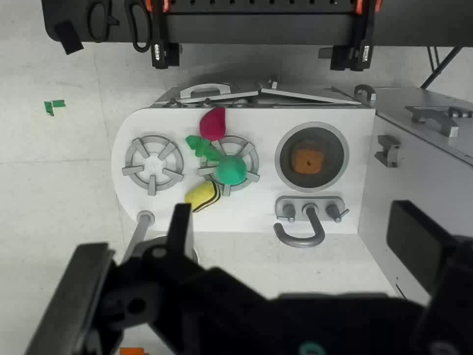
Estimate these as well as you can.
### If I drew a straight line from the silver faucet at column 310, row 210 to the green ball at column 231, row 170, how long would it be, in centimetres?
Close to 21.4 cm.

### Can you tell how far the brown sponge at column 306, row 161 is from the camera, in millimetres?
Approximately 813 mm.

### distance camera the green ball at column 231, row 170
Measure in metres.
That's 0.786 m.

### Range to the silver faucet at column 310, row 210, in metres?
Estimated at 0.841 m.

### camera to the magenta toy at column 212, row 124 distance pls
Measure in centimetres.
Estimated at 76.0 cm.

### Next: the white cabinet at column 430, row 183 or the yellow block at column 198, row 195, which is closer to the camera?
The white cabinet, it seems.

